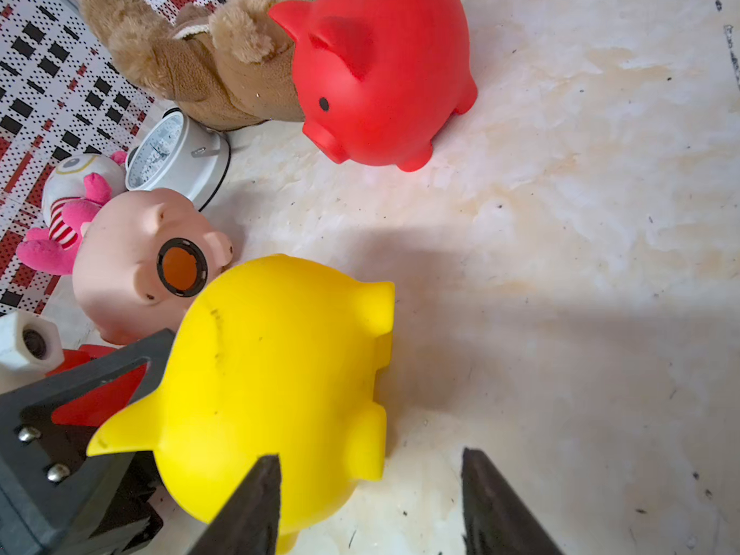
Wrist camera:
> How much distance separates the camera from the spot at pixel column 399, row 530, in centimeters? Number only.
17.8
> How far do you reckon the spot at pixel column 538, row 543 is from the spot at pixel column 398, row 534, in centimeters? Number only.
13.2
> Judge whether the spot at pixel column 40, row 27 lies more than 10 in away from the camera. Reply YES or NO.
YES.
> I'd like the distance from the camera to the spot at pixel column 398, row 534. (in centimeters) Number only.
17.8
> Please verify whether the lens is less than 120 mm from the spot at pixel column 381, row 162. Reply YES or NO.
NO.
